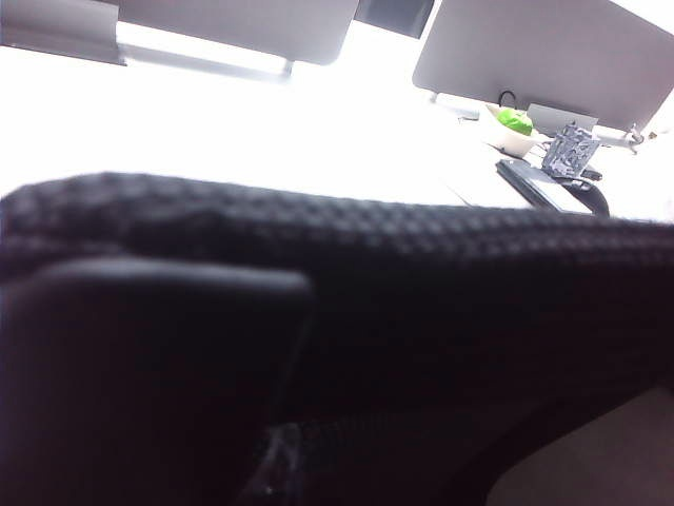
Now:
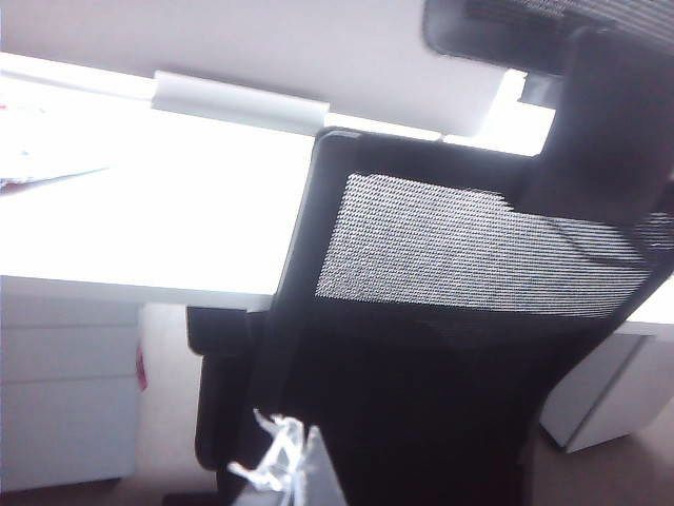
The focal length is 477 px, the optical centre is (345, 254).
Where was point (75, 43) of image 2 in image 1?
out of view
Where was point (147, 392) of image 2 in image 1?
out of view
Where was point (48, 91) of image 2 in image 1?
out of view
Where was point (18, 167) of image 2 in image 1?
out of view
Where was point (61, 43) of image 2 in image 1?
out of view
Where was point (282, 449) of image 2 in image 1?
on the gripper
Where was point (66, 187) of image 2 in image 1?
out of view
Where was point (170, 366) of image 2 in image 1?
out of view
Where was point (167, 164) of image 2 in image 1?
out of view
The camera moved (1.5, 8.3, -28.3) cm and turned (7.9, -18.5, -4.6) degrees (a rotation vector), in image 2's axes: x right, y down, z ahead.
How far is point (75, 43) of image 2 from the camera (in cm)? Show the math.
Same point in image 1: out of view, so can't triangulate
Estimated depth ≈ 94.4 cm
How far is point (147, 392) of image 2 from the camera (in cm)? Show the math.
Same point in image 1: out of view, so can't triangulate
Estimated depth ≈ 120.5 cm
